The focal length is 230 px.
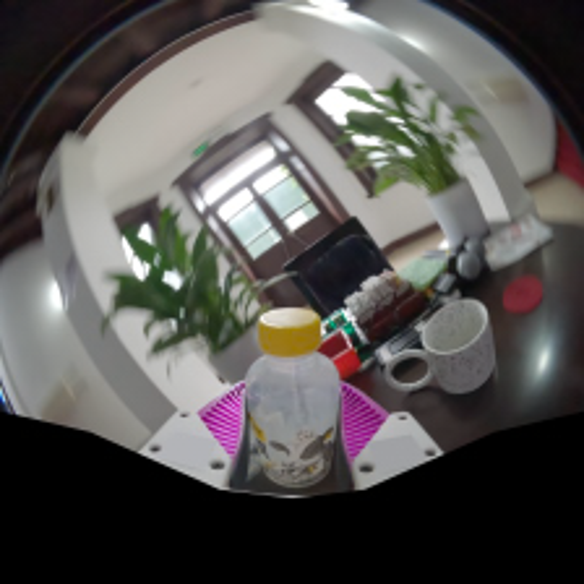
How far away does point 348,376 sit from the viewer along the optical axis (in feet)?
1.324

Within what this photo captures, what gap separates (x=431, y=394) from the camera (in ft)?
0.786

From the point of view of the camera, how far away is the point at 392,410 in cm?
26.6

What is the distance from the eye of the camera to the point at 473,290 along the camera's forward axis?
341 mm
